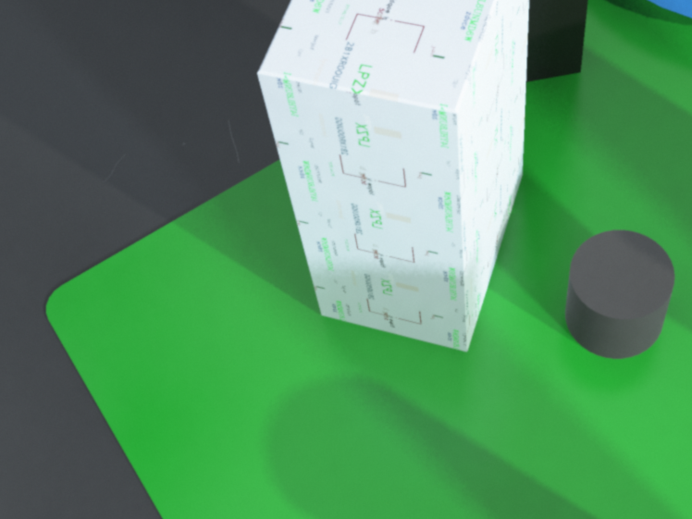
| direct distance the spot at pixel x=589, y=479–the box near x=401, y=142 | 168 mm |
| depth reading for the box near x=401, y=142 | 375 mm |
| range the cylinder near x=618, y=293 to the spot at pixel x=272, y=110 | 162 mm |
| Euclidean the spot at pixel x=174, y=66–the spot at pixel x=280, y=68 | 235 mm |
| the cylinder near x=618, y=293 vs the spot at pixel x=174, y=66 farther | The spot at pixel x=174, y=66 |
